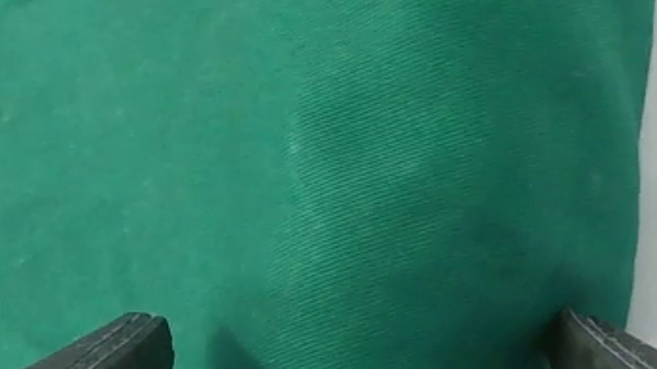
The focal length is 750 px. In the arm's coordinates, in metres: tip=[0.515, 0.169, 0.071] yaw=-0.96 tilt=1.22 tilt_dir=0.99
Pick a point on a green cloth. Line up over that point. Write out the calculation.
Green cloth: pixel (309, 154)
Going straight down, the gripper lands at: (346, 320)
Error right in the image ≈ 0.015 m, after correcting for the viewing angle (in raw pixels, the point is left of the landing spot)
Error up in the image ≈ 0.026 m
Image right, in the arm's axes = (cos(yaw), sin(yaw)) = (cos(-0.96), sin(-0.96)) = (0.574, -0.819)
Image up, in the arm's axes = (-sin(yaw), cos(yaw)) = (0.819, 0.574)
Move = error right · image right + error up · image up = 0.015 · (0.574, -0.819) + 0.026 · (0.819, 0.574) = (0.030, 0.003) m
New position = tip + move = (0.515, 0.169) + (0.030, 0.003) = (0.545, 0.172) m
Distance to move = √(0.030² + 0.003²) = 0.030 m
Lined up before the move (within 0.02 m)? 0.030 ≥ 0.02, so no
